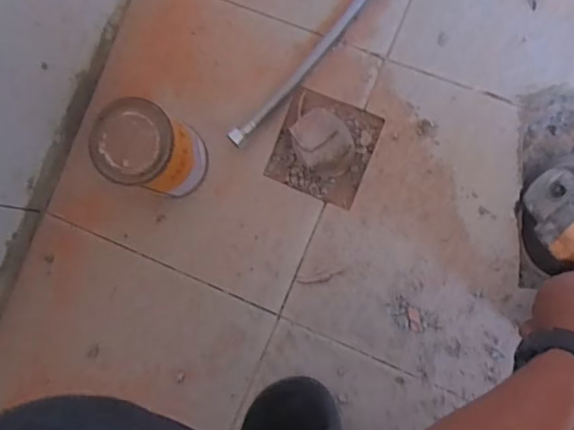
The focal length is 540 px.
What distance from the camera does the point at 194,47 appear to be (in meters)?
0.622

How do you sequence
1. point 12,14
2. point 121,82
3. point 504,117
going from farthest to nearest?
1. point 121,82
2. point 504,117
3. point 12,14

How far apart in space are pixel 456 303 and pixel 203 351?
0.277 metres

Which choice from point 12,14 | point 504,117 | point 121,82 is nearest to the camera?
point 12,14

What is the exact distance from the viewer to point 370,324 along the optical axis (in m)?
0.559

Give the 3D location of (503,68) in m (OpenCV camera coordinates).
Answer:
(0.225, -0.151, 0.559)

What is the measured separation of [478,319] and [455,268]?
0.058m

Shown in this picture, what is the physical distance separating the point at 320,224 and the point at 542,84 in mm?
268

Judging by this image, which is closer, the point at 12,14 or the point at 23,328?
the point at 12,14

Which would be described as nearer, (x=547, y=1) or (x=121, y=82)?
(x=547, y=1)

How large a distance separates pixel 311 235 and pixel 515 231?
0.211 m

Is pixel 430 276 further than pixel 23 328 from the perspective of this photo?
No

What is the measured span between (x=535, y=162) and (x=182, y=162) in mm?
388

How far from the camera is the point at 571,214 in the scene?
477 millimetres

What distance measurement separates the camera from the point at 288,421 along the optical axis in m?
0.534

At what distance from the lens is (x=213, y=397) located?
23.09 inches

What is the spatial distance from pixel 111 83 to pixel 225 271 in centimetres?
25.0

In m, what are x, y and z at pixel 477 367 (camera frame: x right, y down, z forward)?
(0.194, 0.156, 0.535)

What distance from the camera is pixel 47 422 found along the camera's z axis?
0.719 feet

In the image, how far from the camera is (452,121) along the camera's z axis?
0.564 meters

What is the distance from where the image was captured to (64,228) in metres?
0.629

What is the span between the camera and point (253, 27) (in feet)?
2.016

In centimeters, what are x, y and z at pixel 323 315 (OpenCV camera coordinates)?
(4.0, 10.8, 57.0)
